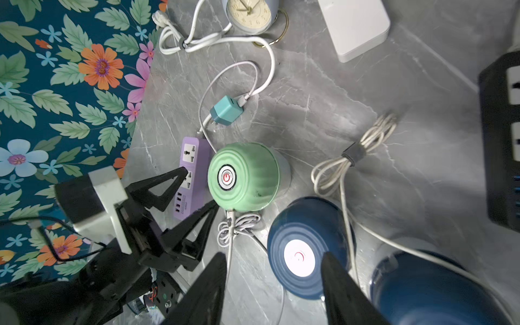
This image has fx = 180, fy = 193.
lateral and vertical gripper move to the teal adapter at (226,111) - Left: 7.6cm and up: 1.4cm
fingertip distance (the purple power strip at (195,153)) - 31.1cm
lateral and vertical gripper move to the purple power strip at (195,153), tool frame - Left: 14.8cm and down: 6.7cm
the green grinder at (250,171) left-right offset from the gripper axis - Left: 2.2cm
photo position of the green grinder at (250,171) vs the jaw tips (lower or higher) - Higher
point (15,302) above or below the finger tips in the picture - Below
